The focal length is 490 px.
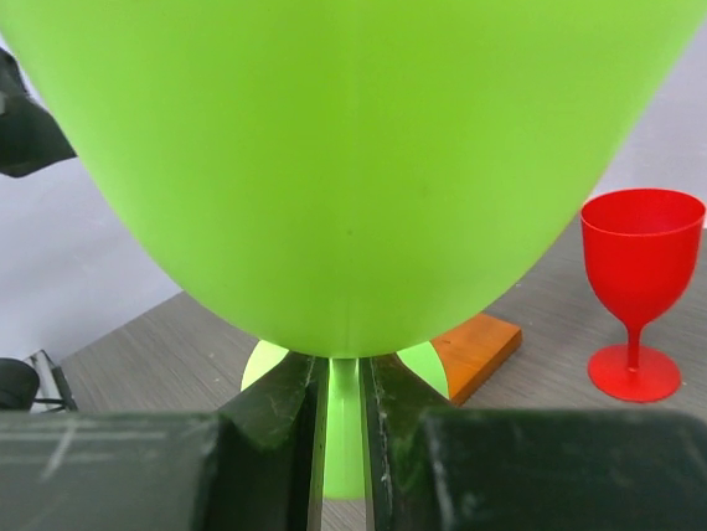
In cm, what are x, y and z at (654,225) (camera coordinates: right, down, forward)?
(24.5, -3.3, 39.5)

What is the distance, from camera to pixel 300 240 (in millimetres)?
67

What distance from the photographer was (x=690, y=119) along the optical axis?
58.6cm

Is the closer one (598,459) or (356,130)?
(598,459)

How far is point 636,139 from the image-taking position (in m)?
0.646

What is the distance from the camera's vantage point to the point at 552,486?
0.031 m

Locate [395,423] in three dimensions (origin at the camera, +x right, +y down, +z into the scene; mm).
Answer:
(6, 23, 72)

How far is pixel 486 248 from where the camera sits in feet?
0.237

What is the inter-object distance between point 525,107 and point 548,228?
0.026 metres

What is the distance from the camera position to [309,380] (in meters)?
0.096

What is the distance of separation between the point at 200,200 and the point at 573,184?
0.169 feet

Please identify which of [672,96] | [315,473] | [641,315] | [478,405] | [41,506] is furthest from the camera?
[672,96]

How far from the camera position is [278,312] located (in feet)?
0.272

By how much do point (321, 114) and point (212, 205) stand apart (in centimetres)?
2.1

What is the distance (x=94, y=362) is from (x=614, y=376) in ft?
2.205

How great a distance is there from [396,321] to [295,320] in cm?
1.8

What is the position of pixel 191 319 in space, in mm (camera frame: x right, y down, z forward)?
(-246, 82, 736)

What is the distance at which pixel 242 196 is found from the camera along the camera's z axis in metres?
0.062

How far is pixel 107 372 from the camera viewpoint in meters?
0.673

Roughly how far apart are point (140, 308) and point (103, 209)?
183 millimetres

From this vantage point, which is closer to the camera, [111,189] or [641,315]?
[111,189]

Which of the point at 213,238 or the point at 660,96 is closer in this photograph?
the point at 213,238

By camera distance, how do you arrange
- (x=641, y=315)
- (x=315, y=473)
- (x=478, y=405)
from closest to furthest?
(x=315, y=473)
(x=641, y=315)
(x=478, y=405)
